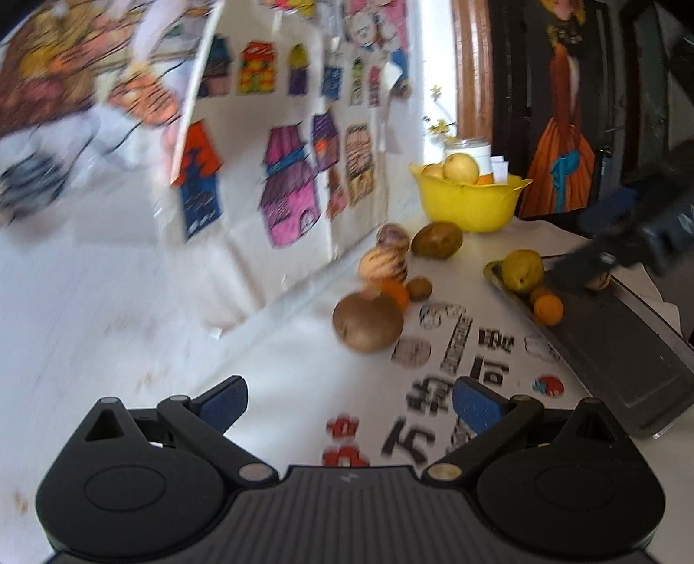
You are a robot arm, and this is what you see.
### A person stands opposite the camera, facing it. Is 'reach left from the orange fruit at pixel x=548, y=308' the right advice for getting the kiwi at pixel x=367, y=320?
No.

### To drag the orange fruit at pixel x=548, y=308 away from the centre of the photo, which way should it be pulled, right or left?
Right.

### If a printed copy of the photo were rotated by 180 degrees once, where would the metal tray at pixel x=618, y=351 be, right or left?
Left.

